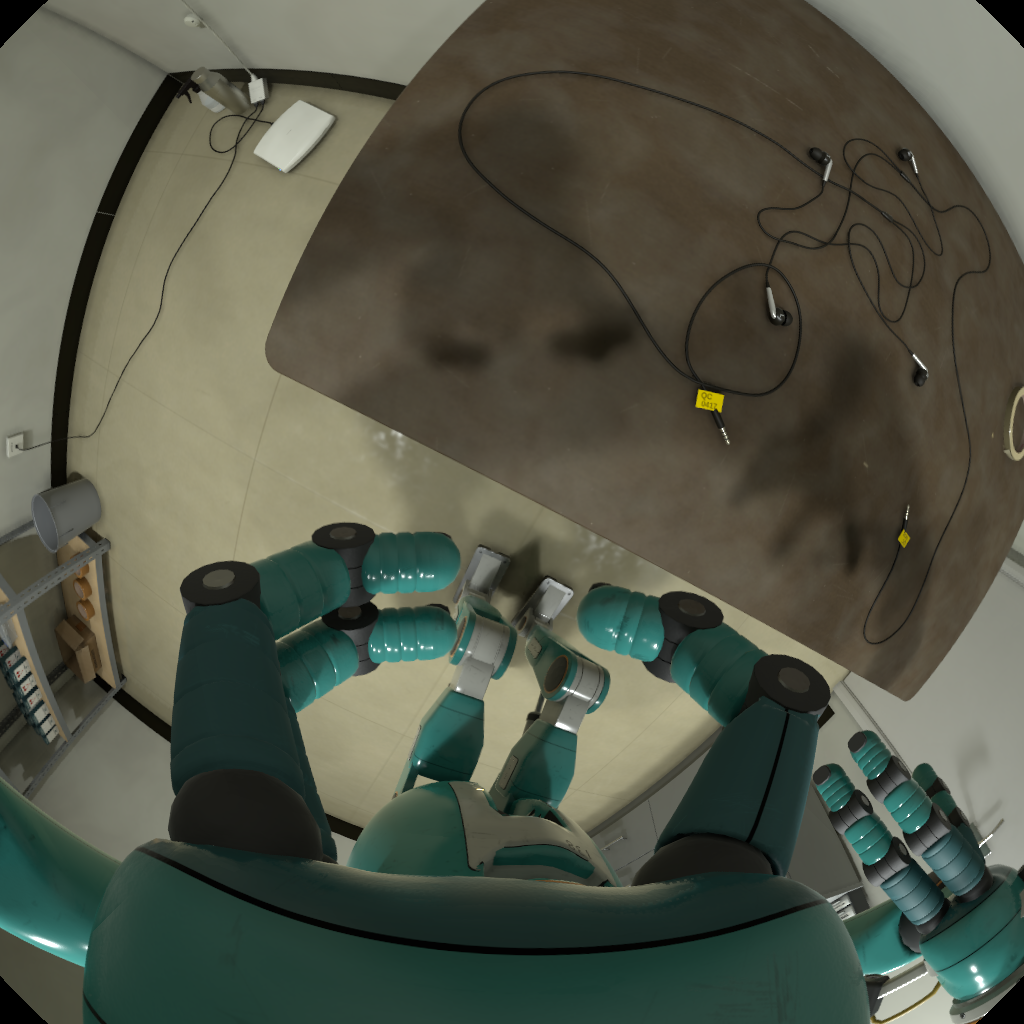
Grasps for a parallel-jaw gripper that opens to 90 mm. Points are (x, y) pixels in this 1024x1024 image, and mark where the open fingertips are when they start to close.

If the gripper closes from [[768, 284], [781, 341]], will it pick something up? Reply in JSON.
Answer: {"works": false, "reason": "slips"}

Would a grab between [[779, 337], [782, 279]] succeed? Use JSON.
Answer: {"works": true}

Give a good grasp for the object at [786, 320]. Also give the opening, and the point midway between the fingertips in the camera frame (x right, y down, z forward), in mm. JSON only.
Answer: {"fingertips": [[748, 304], [799, 322]], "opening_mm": 47, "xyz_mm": [185, -140, 229]}

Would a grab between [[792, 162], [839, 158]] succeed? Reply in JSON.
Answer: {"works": true}

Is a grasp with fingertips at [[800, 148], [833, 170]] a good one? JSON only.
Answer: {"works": true}

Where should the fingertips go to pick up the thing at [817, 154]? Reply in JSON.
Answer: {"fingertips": [[796, 166], [839, 162]]}

